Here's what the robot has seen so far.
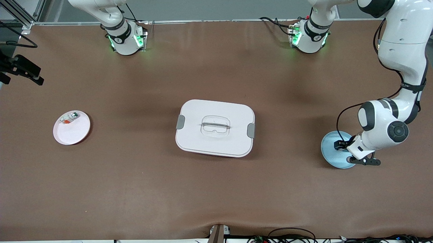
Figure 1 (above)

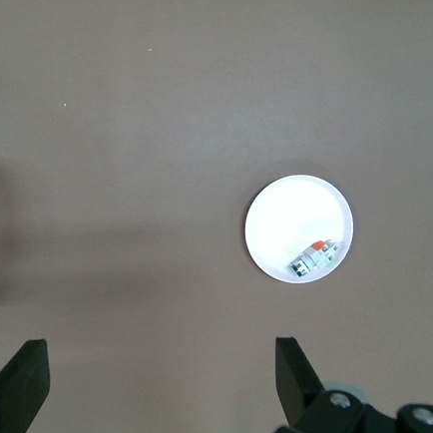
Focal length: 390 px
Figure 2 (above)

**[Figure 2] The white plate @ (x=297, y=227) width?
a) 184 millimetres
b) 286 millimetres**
a

